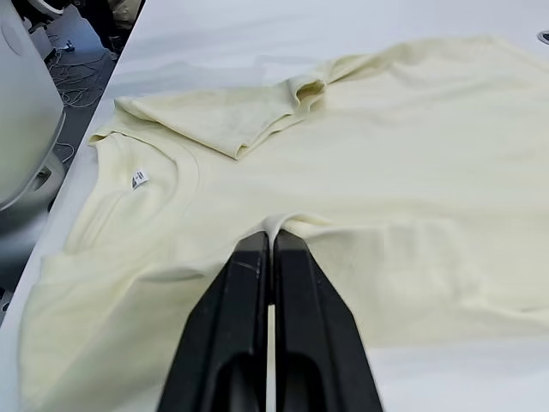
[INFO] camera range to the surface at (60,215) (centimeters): 20
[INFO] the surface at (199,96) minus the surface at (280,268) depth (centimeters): 20
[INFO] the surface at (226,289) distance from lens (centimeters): 7
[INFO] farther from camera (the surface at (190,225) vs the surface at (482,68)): surface at (482,68)
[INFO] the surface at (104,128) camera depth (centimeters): 25
